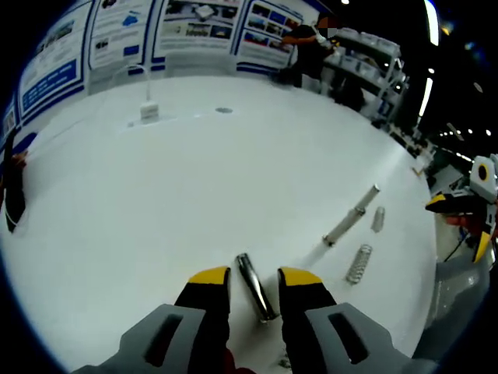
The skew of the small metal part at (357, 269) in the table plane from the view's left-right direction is 46°.
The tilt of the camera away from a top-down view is 46°.
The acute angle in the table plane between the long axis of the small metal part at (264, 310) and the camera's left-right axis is 66°.
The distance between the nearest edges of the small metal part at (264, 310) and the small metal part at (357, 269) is 8.6 centimeters.
